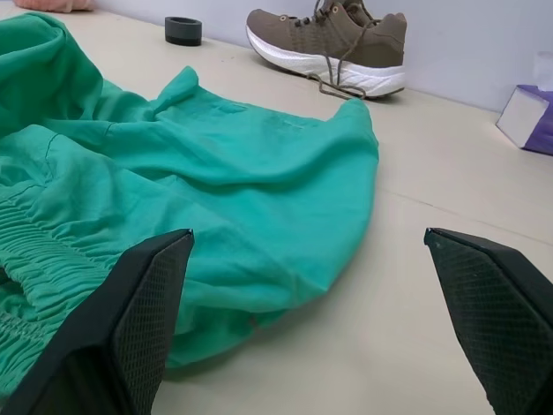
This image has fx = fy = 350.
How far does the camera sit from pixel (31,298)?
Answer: 4.4 inches.
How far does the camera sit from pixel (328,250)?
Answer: 7.3 inches.
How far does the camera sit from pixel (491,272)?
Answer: 2.9 inches.
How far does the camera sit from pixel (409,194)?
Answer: 11.7 inches.
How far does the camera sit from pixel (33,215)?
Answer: 5.4 inches.
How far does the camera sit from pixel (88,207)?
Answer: 6.0 inches.
